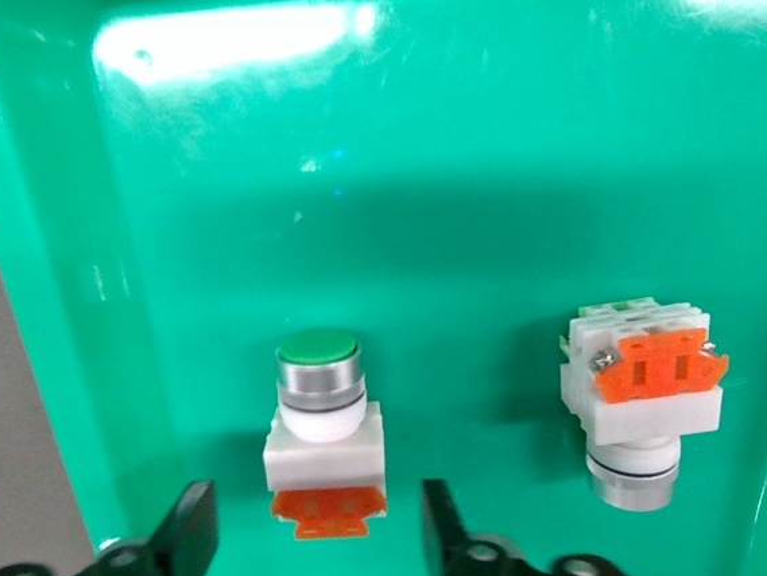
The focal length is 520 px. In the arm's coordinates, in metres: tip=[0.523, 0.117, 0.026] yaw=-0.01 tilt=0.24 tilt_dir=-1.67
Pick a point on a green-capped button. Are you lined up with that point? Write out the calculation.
Green-capped button: pixel (321, 425)
Where the gripper would land: (319, 522)
Error right in the picture ≈ 0.002 m
Error up in the picture ≈ 0.034 m
Picture right, in the arm's axes = (cos(yaw), sin(yaw)) = (cos(-0.01), sin(-0.01)) = (1.000, -0.010)
Picture up, in the arm's axes = (-sin(yaw), cos(yaw)) = (0.010, 1.000)
Move = error right × picture right + error up × picture up = 0.002 × (1.000, -0.010) + 0.034 × (0.010, 1.000) = (0.002, 0.034) m
Goal = tip + move = (0.523, 0.117) + (0.002, 0.034) = (0.525, 0.151) m
Length of the move = √(0.002² + 0.034²) = 0.034 m
Lined up (within 0.02 m)? 0.034 ≥ 0.02, so no
